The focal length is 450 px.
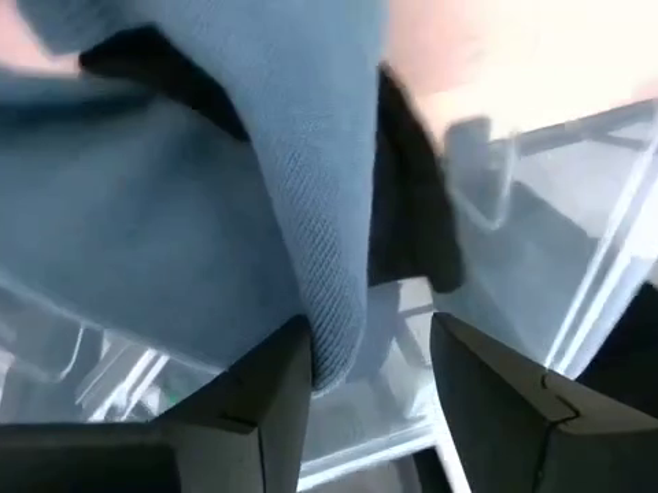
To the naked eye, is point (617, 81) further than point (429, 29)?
Yes

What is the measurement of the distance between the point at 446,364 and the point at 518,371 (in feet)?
0.076

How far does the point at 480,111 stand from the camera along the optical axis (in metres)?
0.270

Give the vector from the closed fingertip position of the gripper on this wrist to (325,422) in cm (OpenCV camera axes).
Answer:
(-1.1, 5.9, 8.8)

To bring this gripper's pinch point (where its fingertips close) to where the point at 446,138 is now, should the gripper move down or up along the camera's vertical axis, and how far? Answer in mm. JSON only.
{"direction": "up", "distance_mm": 87}

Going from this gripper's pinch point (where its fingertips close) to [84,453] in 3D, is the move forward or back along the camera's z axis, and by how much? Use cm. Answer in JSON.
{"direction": "back", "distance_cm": 7.4}

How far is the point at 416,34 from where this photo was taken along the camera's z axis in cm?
22.1

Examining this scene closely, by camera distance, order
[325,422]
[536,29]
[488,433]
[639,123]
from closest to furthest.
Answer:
[488,433], [325,422], [536,29], [639,123]

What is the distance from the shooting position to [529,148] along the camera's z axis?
0.295 metres

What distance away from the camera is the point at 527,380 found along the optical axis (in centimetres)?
7.0

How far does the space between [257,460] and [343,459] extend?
0.143 m

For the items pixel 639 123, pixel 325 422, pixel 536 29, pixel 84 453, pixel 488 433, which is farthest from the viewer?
pixel 639 123

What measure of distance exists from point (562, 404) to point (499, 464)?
17 millimetres

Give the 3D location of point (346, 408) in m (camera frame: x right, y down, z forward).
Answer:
(0.008, 0.074, 0.200)

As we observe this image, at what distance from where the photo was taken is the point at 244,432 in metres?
0.054

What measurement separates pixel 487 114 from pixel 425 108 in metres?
0.044

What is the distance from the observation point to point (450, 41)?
0.229 meters

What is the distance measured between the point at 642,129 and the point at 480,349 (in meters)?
0.303

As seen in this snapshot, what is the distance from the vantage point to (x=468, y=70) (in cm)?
24.6

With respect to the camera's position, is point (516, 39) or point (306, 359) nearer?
point (306, 359)

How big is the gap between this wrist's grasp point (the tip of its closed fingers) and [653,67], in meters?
0.286

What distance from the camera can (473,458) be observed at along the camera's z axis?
0.270ft

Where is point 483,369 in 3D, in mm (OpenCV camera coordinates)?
(27, 21, 77)

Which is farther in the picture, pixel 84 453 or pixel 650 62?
pixel 650 62

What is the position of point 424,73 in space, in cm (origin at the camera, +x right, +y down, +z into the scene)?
(5.1, -9.4, 24.0)

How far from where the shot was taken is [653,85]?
0.285m
